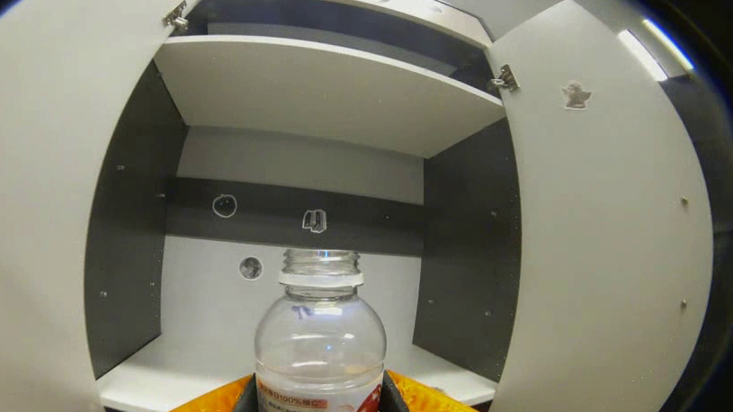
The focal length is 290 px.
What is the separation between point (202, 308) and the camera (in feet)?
1.281

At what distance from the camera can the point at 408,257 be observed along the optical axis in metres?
0.545

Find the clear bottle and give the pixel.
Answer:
[320, 388]

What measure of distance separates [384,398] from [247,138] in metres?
0.496

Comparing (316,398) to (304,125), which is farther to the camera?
(304,125)

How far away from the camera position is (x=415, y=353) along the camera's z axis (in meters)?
0.449

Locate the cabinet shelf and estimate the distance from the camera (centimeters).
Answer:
(179, 379), 22.1 centimeters

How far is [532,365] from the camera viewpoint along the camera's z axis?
242 mm

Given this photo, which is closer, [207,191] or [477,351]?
[477,351]

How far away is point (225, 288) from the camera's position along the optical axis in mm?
412

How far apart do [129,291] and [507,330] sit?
48.6 cm

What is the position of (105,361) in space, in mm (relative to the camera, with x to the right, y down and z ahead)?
(-268, 174, 161)

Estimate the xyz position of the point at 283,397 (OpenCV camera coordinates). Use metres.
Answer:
(-0.030, 0.084, 0.086)

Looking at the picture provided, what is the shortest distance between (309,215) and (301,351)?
40.3 centimetres

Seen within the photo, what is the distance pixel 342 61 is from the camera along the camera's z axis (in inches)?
12.37

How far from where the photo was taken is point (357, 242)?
51.2cm

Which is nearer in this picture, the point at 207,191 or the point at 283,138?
the point at 207,191

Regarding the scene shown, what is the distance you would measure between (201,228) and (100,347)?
0.283 m

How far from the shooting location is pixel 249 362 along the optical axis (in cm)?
34.6
